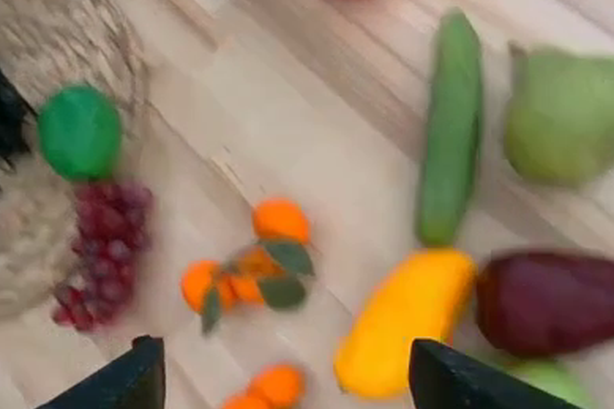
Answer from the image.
1. Considering the pear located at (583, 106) and the yellow squash, which is closer to the gripper's fingertip position?
the yellow squash
2. Toward the yellow squash, does the cucumber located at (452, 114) need to move up or down in the image?
down
3. How should the gripper move sideways to line up with the cucumber: to the left or to the right?
right
4. If the robot picked up the cucumber, which horizontal direction would it need to carry it to reach the dark red fruit located at (557, 299)?
right
5. Going by the picture alone, is the cucumber up or down from the dark red fruit located at (557, 299)? One word.
up
